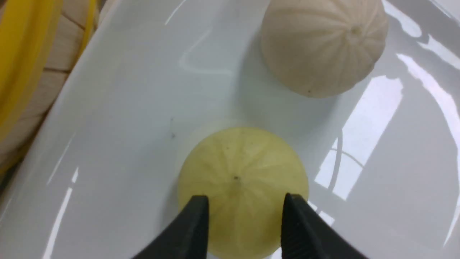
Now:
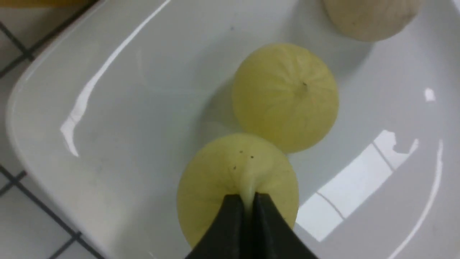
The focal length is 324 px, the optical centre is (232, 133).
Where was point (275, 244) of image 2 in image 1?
on the gripper
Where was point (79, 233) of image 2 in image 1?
out of view
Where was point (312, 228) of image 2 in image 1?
out of view
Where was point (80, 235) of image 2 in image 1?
out of view
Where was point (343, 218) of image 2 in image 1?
out of view
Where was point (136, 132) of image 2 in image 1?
out of view
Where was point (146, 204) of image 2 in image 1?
out of view
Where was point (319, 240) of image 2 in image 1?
out of view
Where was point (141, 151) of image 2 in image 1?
out of view
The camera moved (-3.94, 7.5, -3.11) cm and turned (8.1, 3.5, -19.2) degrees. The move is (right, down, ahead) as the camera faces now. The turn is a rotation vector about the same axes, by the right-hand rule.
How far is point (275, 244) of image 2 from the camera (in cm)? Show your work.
In image 1: it moves with the camera, so can't triangulate
Depth by eye ≈ 8.2 cm
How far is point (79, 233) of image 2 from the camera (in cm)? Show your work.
In image 1: out of view, so can't triangulate
Depth by eye ≈ 16.1 cm
